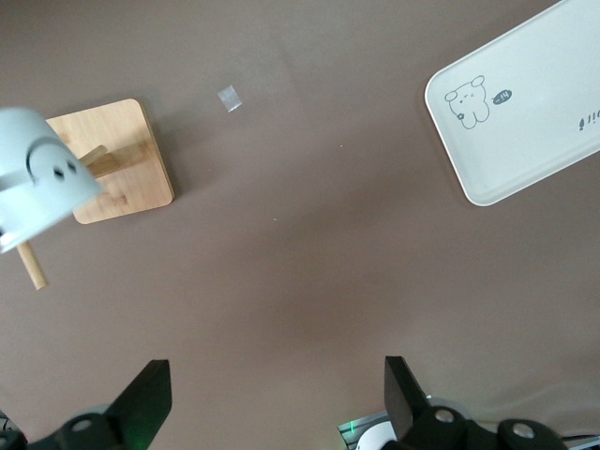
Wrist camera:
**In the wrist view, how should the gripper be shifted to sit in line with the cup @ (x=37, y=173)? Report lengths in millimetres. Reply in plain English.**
Roughly 195 mm left and 95 mm up.

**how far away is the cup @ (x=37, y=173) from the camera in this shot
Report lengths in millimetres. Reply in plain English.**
279 mm from the camera.

